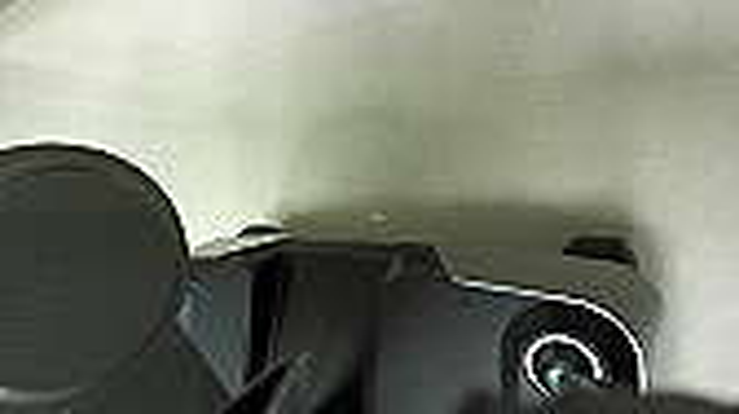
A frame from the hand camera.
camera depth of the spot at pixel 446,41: 25.4 in.
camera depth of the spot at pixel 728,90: 18.4 in.
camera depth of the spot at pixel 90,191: 10.9 in.
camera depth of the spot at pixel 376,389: 15.9 in.
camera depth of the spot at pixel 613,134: 20.8 in.
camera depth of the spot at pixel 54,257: 10.5 in.
